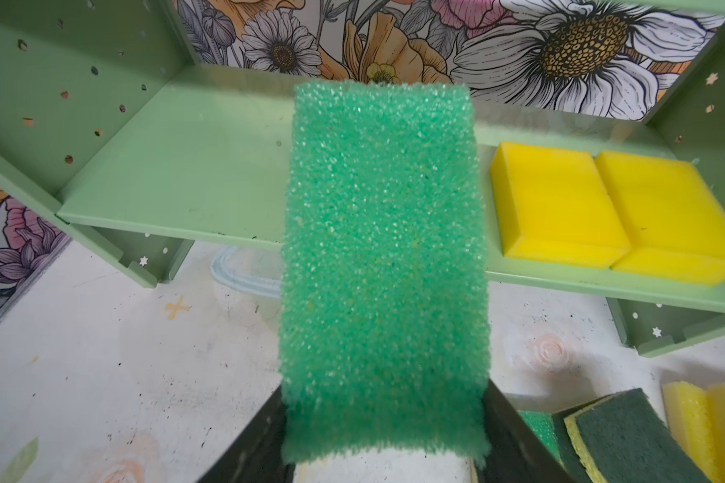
From the lens, the gripped bright-green sponge is about three inches away.
